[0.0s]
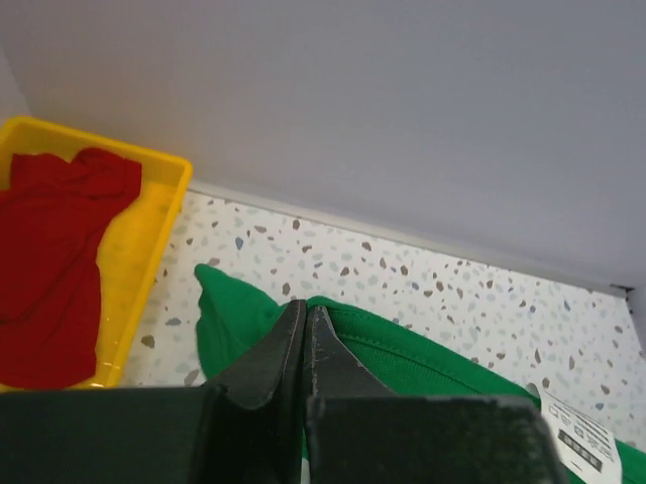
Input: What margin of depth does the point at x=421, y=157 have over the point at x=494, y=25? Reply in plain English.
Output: Roughly 16.9 centimetres farther from the camera.
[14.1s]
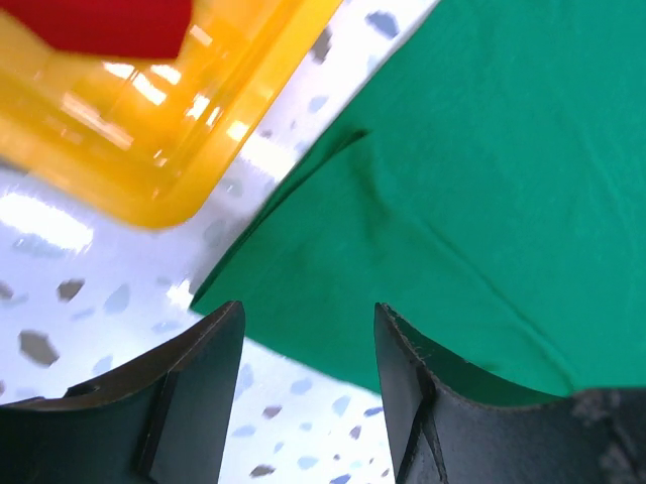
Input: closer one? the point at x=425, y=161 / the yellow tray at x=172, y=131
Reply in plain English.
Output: The yellow tray at x=172, y=131 sits closer.
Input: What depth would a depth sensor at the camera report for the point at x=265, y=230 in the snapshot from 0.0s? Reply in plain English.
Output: The camera is 64.1 centimetres from the point at x=265, y=230 in the snapshot from 0.0s.
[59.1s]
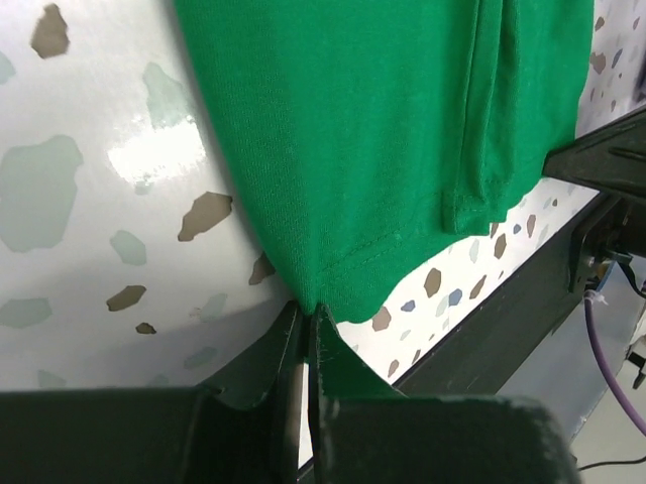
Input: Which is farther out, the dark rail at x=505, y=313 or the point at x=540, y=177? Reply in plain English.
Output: The dark rail at x=505, y=313 is further away.
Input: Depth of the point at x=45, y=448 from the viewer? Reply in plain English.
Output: Depth: 3.0 centimetres.
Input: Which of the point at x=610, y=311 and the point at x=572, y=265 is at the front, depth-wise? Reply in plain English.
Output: Should be the point at x=572, y=265.
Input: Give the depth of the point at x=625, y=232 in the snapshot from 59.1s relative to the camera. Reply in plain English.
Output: Around 36.8 centimetres.
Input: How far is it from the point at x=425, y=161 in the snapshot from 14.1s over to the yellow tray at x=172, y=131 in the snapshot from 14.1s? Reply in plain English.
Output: Looks like 14.0 centimetres.
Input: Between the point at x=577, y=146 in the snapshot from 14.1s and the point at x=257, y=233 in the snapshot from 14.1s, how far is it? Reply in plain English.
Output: Estimated: 23.0 centimetres.
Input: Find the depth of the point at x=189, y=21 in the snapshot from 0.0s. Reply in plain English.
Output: Estimated at 43.0 centimetres.
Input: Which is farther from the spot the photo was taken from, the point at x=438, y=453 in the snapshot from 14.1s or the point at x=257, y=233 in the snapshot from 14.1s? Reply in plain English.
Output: The point at x=257, y=233 in the snapshot from 14.1s is the more distant one.
